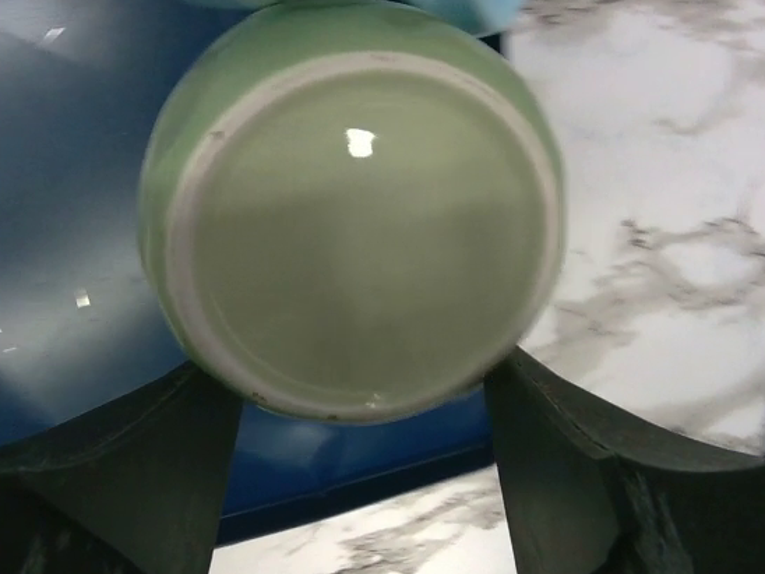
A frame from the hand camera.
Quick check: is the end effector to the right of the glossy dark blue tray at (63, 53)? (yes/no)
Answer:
Yes
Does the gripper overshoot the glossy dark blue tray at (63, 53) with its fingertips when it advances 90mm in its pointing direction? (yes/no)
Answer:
Yes
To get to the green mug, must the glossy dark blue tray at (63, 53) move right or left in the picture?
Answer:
Right
